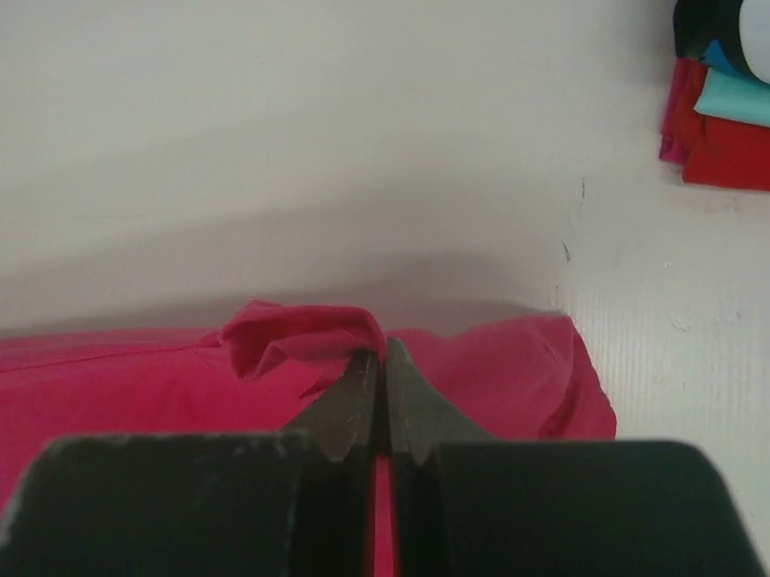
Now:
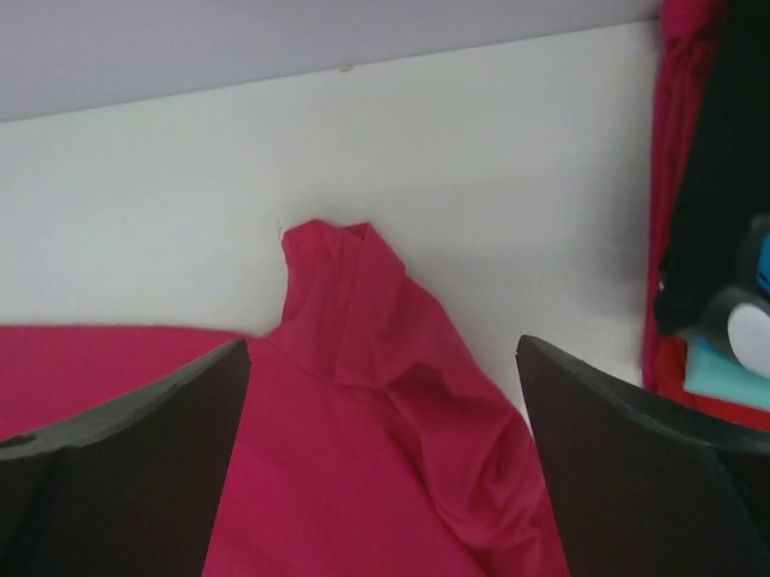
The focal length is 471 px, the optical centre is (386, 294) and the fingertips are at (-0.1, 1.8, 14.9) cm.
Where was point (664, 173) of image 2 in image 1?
out of view
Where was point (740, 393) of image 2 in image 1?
[745, 108]
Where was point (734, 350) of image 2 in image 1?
[744, 51]
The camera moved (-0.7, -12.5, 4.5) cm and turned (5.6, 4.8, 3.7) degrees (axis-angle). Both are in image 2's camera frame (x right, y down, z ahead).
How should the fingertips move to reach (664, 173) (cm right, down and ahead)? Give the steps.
Same point in image 1: out of view, so can't triangulate
Depth by eye ≈ 27.2 cm
Right of the camera ≈ 16.3 cm
Down from the camera ≈ -7.1 cm
Offset = (right, down, depth) - fingertips = (16.3, -7.1, 27.2) - (-0.1, 1.8, 14.9) = (16.4, -8.9, 12.3) cm
Would the fingertips close on that exact spot? no
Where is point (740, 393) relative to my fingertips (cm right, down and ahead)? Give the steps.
Same point in image 1: (745, 108)
Lens distortion: small
Without the rotation = (745, 108) rotated by (-5.6, -4.8, -3.7) degrees = (666, 149)
Parallax in y = 149 - 393 = -244 px
Pixels from centre = 149 - 294 = -145 px
Depth = (focal length * move down - pixels from centre * move ahead) / parallax = (471 * (-12.5) - (-145) * 4.5) / (-244) = (-5887.5 - (-652.5)) / (-244) = -5235 / (-244) = 21.5 cm
Right of the camera ≈ 16.4 cm
Down from the camera ≈ 4.6 cm
Offset = (right, down, depth) - fingertips = (16.4, 4.6, 21.5) - (-0.1, 1.8, 14.9) = (16.5, 2.8, 6.6) cm
Would the fingertips close on that exact spot? no
